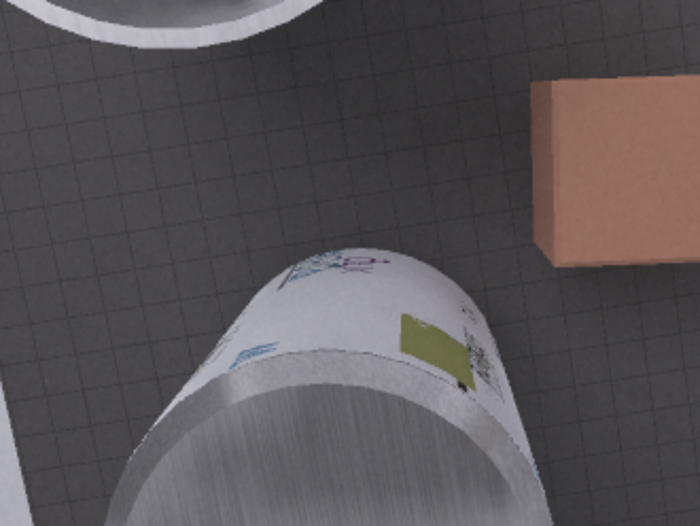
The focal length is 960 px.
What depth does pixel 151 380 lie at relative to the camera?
0.267m

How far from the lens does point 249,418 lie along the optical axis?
0.151m

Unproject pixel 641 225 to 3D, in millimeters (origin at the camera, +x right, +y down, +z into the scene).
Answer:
(65, -8, 209)

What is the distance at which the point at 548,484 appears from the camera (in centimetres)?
26.5

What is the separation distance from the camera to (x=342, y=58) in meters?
0.248

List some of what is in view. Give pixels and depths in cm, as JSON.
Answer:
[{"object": "block", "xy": [637, 170], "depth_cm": 20.7}, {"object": "can", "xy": [338, 512], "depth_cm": 15.3}]

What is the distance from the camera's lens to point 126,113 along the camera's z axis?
254 mm

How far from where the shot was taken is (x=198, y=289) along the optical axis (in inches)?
10.29

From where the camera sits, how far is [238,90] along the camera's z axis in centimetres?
25.1

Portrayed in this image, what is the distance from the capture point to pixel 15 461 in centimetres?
27.3
